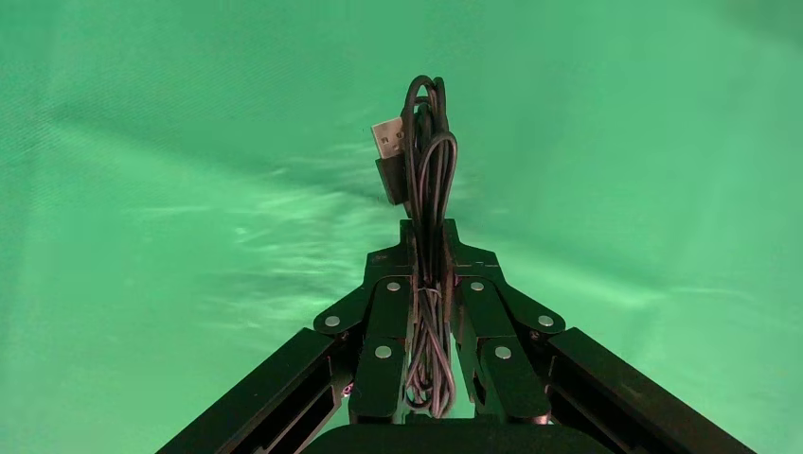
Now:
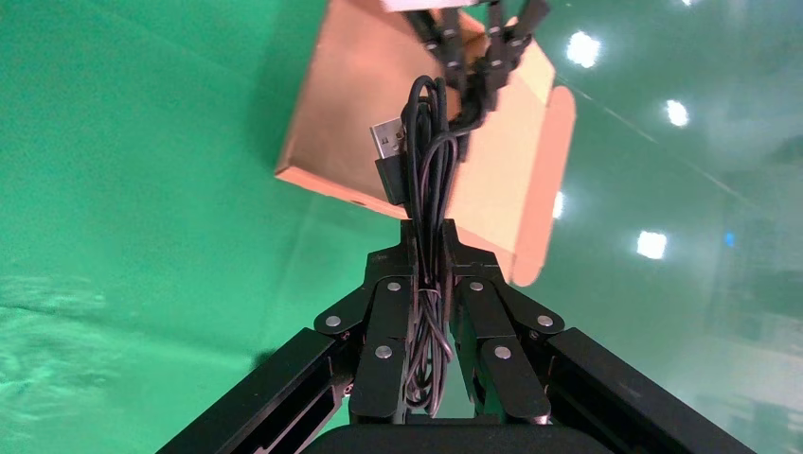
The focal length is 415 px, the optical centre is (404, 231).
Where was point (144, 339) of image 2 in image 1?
[517, 250]
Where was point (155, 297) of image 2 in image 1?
[534, 182]
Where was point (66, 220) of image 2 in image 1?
[412, 46]
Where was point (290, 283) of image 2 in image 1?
[735, 161]
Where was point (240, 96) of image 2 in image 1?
out of view
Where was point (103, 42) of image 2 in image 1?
out of view
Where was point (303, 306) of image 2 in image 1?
[751, 205]
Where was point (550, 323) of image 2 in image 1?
on the gripper
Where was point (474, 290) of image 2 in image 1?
on the gripper
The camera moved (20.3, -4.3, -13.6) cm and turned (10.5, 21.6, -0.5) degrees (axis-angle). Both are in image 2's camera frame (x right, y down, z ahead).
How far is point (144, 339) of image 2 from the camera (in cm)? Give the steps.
Same point in image 1: (517, 250)
Lens distortion: small
Corrected for the turn = (517, 250) rotated by (-10.5, -21.6, 0.5) degrees = (358, 327)
Disparity in x = 358 − 144 = 214 px
Pixels from centre = 358 − 404 = -46 px
Depth = (focal length × move right − pixels from centre × move ahead) ÷ disparity = (415 × 20.3 − (-46) × (-13.6)) ÷ 214 = (8424.5 − 625.6) ÷ 214 = 7798.9 ÷ 214 = 36.4 cm
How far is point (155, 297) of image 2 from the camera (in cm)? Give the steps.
Same point in image 1: (534, 182)
Lens distortion: small
Corrected for the turn = (534, 182) rotated by (-10.5, -21.6, 0.5) degrees = (373, 260)
Disparity in x = 373 − 155 = 218 px
Pixels from centre = 373 − 404 = -31 px
Depth = (focal length × move right − pixels from centre × move ahead) ÷ disparity = (415 × 20.3 − (-31) × (-13.6)) ÷ 218 = (8424.5 − 421.6) ÷ 218 = 8002.9 ÷ 218 = 36.7 cm
